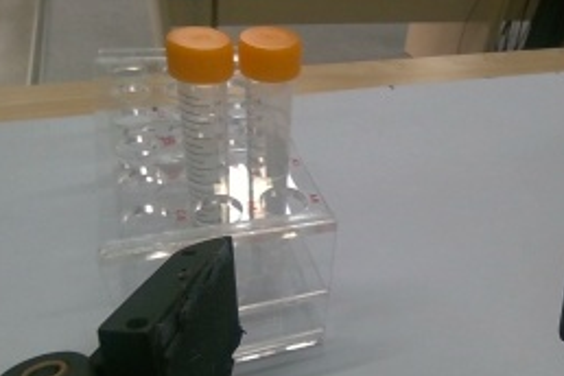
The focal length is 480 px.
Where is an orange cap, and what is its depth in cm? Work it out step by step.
Pixel: (200, 47)
Opposite edges: (167, 55), (232, 55)
Size in pixels = 232 − 167 = 65 px
Actual size ≈ 2.0 cm
Distance = focal length × actual size ÷ size in pixels = 480 × 2.0 ÷ 65 = 14.8 cm
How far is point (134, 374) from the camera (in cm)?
6.5
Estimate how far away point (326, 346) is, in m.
0.22
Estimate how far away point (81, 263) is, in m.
0.24
